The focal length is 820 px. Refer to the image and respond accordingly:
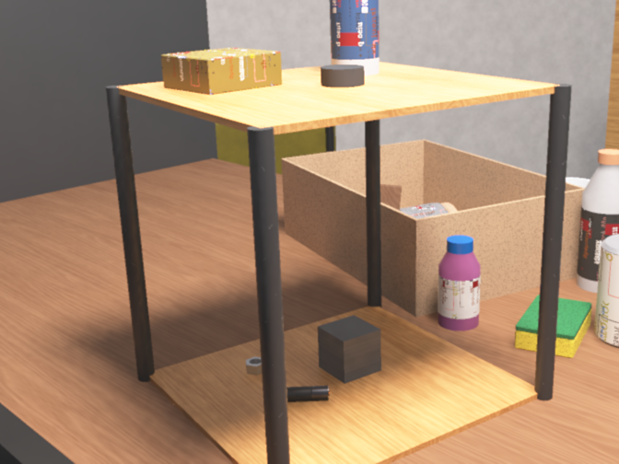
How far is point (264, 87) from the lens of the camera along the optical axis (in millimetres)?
724

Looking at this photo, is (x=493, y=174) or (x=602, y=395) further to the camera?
(x=493, y=174)

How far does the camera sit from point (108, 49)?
161.1 cm

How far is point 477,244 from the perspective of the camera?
98.0 cm

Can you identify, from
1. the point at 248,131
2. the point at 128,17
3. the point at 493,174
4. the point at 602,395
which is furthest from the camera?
the point at 128,17

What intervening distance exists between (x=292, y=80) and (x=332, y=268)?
0.420m

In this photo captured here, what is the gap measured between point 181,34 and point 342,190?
0.781 m

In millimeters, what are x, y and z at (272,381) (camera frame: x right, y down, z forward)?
(-27, 107, 589)

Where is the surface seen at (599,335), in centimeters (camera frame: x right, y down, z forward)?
(31.6, 11.3, 88.3)

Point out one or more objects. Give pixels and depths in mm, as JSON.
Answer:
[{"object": "box", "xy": [221, 70], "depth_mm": 692}, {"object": "cap", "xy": [342, 75], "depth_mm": 706}, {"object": "block", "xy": [391, 195], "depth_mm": 1143}]

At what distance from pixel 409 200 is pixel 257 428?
71.4 cm

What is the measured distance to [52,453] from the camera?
18.27 inches

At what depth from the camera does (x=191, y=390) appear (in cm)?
80.8

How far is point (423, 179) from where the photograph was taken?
1379mm

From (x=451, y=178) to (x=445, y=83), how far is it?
0.594 metres

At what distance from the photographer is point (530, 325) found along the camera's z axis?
86.8 cm

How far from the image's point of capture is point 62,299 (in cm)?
106.5

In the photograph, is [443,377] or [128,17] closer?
[443,377]
